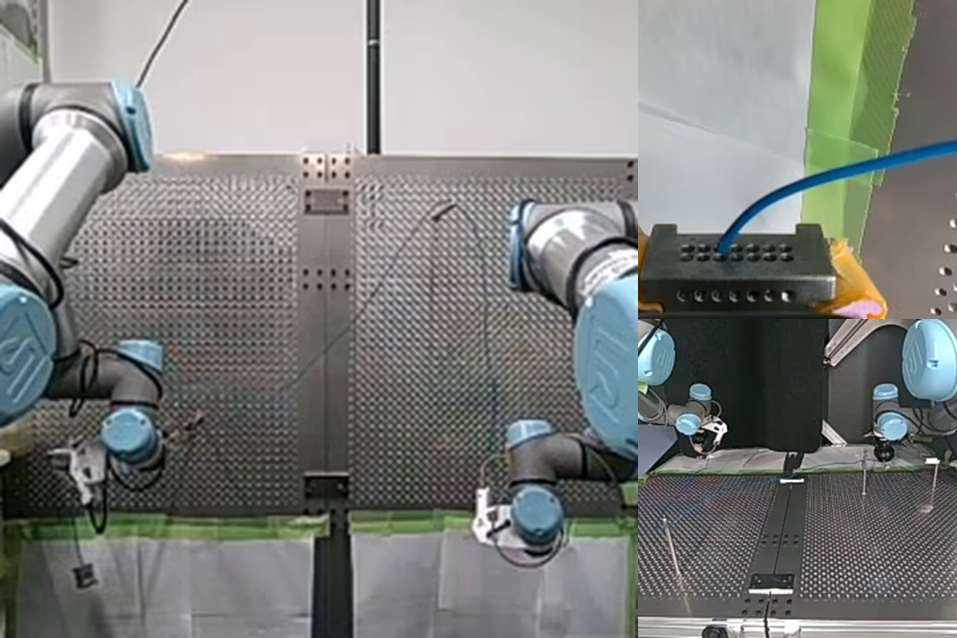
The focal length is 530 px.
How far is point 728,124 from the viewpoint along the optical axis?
1.037 feet

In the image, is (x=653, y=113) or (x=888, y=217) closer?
(x=888, y=217)

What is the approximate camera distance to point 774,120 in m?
0.296

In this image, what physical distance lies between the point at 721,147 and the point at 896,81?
0.126 meters

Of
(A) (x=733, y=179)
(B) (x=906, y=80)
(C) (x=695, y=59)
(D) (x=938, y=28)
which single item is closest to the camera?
(D) (x=938, y=28)

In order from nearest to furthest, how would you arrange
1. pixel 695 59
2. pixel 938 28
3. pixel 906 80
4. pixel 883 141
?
pixel 938 28, pixel 906 80, pixel 883 141, pixel 695 59

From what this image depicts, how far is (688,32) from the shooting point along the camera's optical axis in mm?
289

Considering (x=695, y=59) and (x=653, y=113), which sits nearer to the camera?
(x=695, y=59)

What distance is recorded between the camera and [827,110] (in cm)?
27.3

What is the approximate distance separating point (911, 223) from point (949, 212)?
0.023 metres

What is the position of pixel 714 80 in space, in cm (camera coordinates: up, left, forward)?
(4.5, 4.7, 30.1)

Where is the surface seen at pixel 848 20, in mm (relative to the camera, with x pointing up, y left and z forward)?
(60, -22, 238)

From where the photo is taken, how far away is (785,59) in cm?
26.6

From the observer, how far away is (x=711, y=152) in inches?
13.40

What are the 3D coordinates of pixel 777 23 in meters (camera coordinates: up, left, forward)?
(0.064, 0.009, 0.256)

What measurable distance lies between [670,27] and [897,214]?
0.535ft

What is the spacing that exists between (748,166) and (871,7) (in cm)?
13.5

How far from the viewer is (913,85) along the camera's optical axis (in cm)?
24.6

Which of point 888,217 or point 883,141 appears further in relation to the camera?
point 888,217

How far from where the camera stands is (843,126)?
10.85 inches

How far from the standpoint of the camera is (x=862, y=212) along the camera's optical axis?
31.2 cm

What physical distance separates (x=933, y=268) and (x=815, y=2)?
6.63 inches

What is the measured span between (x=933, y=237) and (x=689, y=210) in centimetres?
18.0
